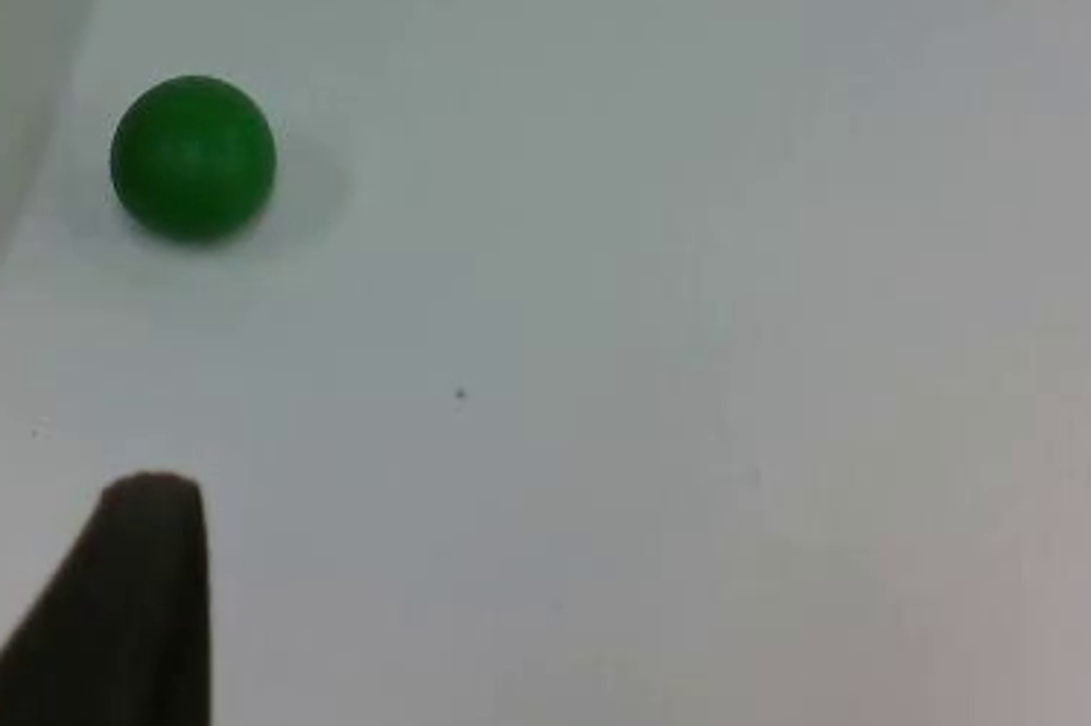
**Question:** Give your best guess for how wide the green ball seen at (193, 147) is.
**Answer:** It measures about 43 millimeters.

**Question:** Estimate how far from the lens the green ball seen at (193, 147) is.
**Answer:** The depth is 455 millimeters.

